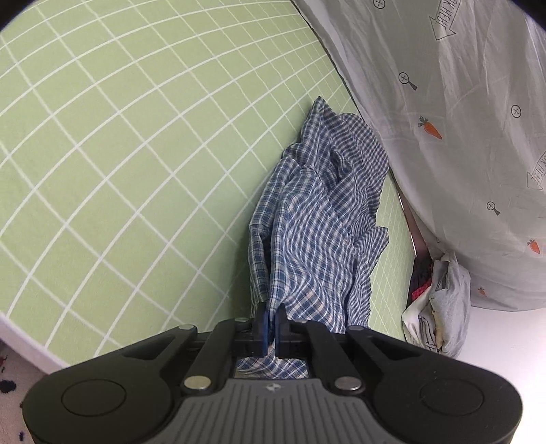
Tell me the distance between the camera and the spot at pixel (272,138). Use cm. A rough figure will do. roughly 29 cm
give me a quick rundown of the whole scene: A black gripper is holding a crumpled dark blue and white patterned garment over a green surface with white grid lines. To the right is a pale fabric with printed drawings, including orange carrots. Beyond it there's a light-coloured container with folded cloth in it.
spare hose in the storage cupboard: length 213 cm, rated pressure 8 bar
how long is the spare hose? 213 cm
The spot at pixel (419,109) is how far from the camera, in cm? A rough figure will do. roughly 46 cm
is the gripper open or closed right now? The gripper looks closed, with its fingertips together on the fabric.
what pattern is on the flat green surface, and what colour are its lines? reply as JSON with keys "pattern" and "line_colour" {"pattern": "grid", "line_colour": "white"}
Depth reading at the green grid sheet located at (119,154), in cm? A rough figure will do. roughly 16 cm
